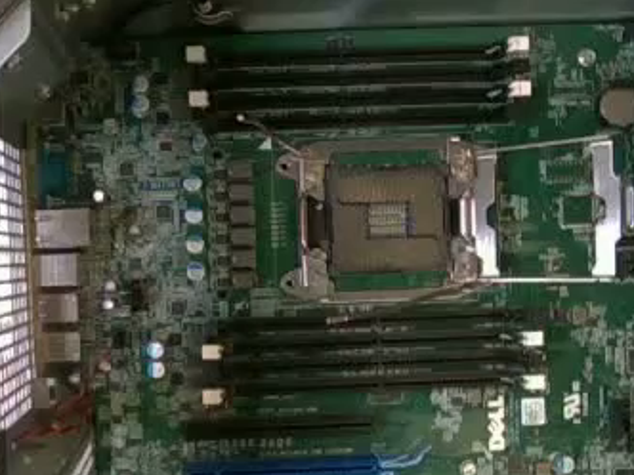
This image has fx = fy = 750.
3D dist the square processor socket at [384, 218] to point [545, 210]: 7.7 centimeters
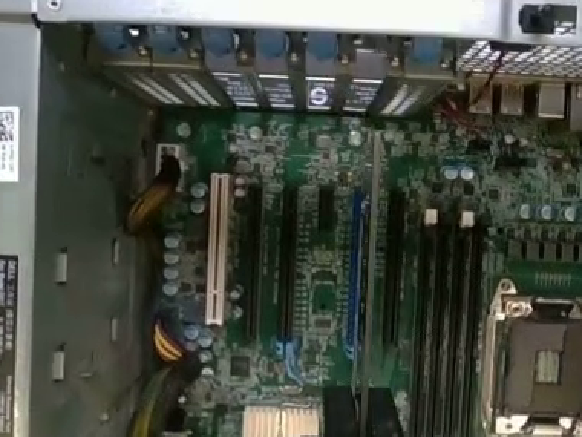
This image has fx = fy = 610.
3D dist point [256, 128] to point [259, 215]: 5.1 centimeters
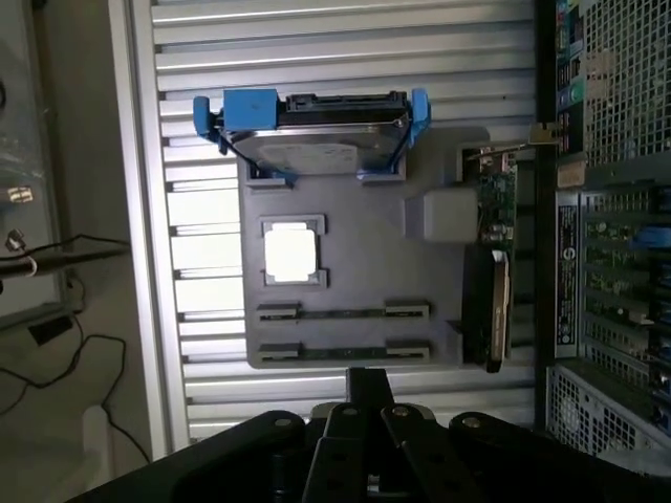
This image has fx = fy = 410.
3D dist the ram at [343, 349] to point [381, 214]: 12.4 centimeters
